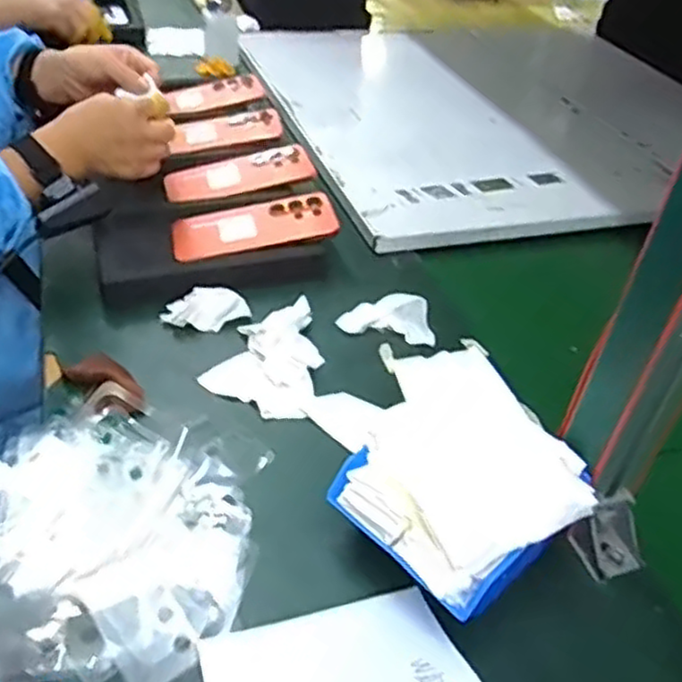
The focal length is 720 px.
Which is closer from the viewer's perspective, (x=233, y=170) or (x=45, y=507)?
(x=45, y=507)

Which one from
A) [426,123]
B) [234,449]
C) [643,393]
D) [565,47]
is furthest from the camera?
[565,47]

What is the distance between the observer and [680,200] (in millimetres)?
377

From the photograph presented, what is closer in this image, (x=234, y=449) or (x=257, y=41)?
(x=234, y=449)

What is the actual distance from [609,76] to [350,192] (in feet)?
2.993

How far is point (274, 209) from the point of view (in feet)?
2.546

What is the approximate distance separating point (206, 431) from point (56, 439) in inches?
4.42

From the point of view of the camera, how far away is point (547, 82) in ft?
5.130

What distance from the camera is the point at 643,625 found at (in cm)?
46.8

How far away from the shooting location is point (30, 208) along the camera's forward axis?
668 mm

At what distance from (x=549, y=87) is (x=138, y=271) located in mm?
1187

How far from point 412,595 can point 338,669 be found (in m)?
0.078

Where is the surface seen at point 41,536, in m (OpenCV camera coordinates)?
(-0.198, 0.129, 0.473)

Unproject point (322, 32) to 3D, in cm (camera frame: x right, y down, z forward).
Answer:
(-3.5, -59.1, 137.1)

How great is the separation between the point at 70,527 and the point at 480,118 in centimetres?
86.8

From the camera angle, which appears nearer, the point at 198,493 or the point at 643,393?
the point at 643,393

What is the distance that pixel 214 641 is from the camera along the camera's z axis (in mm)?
437

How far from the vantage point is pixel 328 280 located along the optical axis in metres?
0.711

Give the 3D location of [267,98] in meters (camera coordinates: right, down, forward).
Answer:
(-0.104, -0.342, 1.006)

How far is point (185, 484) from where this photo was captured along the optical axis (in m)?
0.510

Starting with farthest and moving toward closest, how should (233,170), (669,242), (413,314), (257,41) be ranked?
(257,41) > (233,170) > (413,314) > (669,242)

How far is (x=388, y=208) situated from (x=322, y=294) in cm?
18.8

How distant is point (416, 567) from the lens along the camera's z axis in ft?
1.458
